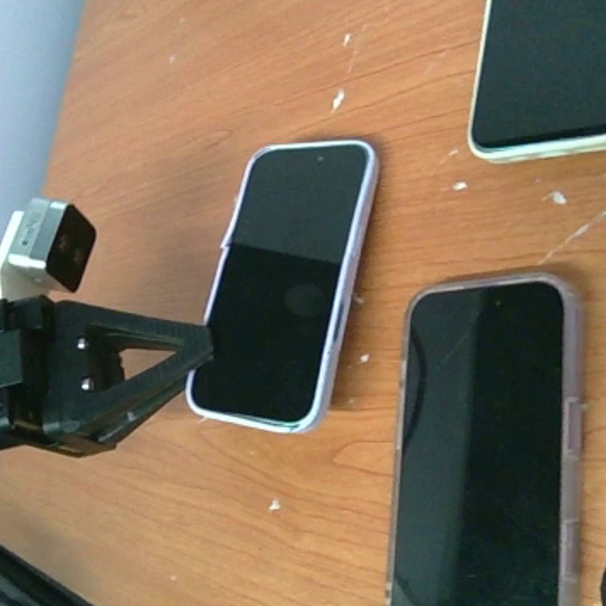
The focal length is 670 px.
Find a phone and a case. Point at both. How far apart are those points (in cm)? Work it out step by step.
Phone: pixel (281, 293), depth: about 33.7 cm
Case: pixel (341, 305), depth: about 31.5 cm
Offset across the image: about 2.9 cm
Depth offset = 33.7 - 31.5 = 2.2 cm
Straight-line distance = sqrt(offset across the image^2 + depth offset^2) = sqrt(2.9^2 + 2.2^2) = 3.6 cm
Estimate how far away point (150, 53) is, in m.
0.575
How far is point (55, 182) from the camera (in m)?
0.670
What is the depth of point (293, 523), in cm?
32.9
